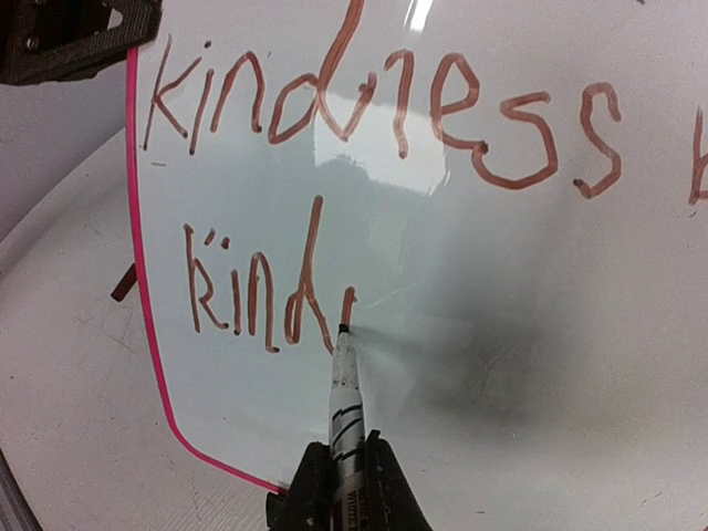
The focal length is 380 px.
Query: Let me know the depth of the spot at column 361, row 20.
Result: 10.1 cm
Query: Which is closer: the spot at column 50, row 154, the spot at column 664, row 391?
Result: the spot at column 664, row 391
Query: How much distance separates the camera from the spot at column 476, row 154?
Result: 10.5 cm
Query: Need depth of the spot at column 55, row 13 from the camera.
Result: 11.2 cm
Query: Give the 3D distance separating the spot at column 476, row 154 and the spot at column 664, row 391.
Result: 11.7 cm
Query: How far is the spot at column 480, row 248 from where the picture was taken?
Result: 11.4 cm
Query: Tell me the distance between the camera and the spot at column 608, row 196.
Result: 9.5 cm
